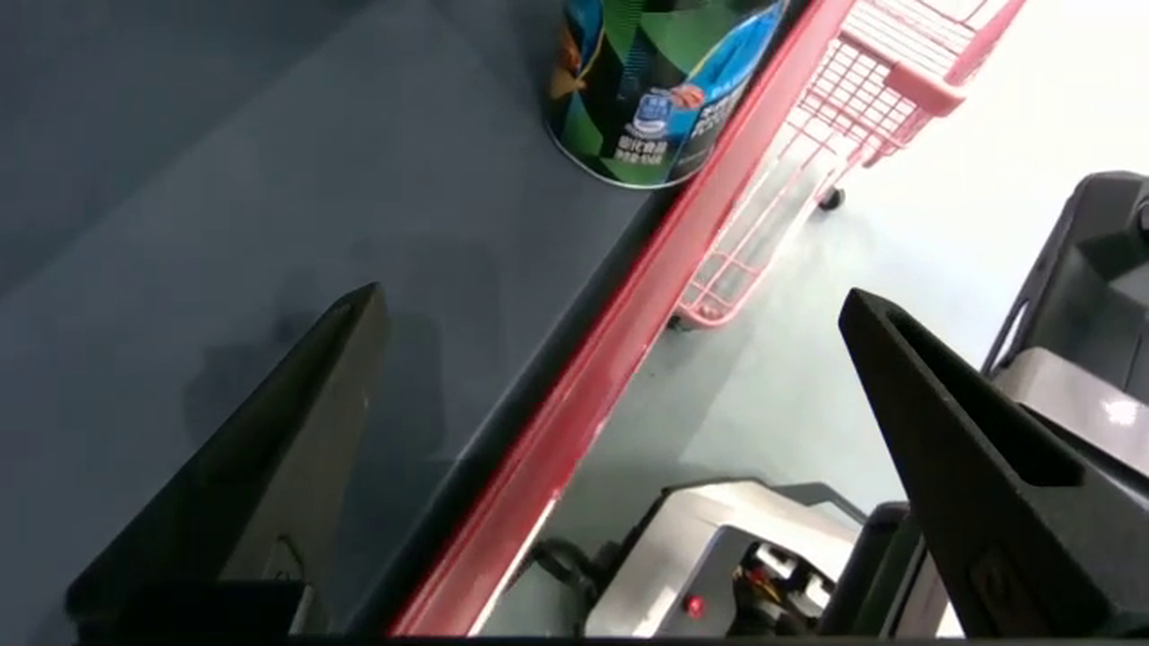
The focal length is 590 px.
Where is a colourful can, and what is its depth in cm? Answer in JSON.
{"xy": [659, 56], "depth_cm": 16.3}
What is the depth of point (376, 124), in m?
0.209
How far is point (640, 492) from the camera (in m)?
1.162
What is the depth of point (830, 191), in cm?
143.0
